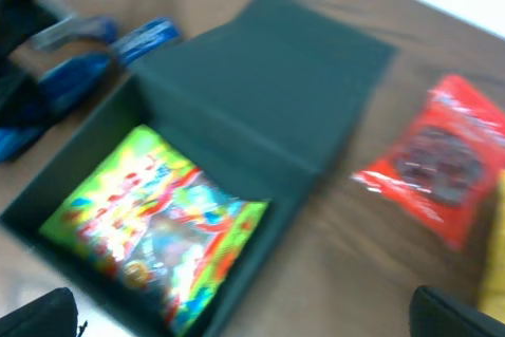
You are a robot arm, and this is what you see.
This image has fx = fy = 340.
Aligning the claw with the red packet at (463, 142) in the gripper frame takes 8.9 in to the right and 1.1 in down.
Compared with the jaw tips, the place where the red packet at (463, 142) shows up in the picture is higher.
